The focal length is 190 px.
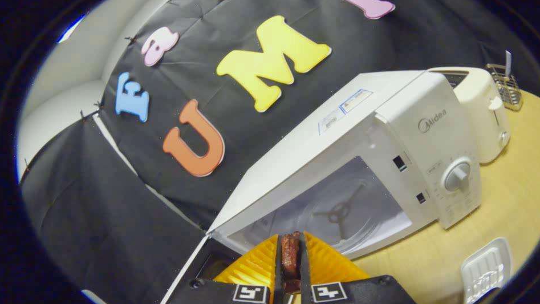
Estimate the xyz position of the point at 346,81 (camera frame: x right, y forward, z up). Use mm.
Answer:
(244, 523, 266)

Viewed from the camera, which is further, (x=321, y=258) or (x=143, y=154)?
(x=143, y=154)

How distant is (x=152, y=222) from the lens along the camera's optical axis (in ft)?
2.262

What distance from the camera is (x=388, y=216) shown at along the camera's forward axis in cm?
24.1

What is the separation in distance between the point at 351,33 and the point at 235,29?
0.430 meters

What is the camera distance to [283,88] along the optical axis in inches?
23.60

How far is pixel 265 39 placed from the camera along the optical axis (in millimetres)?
549

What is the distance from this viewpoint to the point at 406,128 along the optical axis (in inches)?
4.46

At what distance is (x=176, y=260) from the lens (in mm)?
636

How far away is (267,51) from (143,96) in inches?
26.84

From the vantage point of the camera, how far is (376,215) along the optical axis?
0.866ft

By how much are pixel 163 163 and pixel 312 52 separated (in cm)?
90.0

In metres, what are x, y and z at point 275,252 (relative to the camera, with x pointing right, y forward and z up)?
(0.002, 0.103, -0.074)

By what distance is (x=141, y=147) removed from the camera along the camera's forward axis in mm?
865

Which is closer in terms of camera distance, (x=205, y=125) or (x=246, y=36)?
(x=246, y=36)

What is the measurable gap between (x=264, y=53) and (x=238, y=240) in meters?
0.644

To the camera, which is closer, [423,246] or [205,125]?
[423,246]

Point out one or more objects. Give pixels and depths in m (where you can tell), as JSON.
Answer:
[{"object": "white microwave", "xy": [373, 141], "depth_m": 0.148}, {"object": "white ridged tray", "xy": [483, 273]}, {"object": "table", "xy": [520, 193]}, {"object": "wire rack", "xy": [504, 88]}, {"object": "cream toaster", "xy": [480, 110]}]
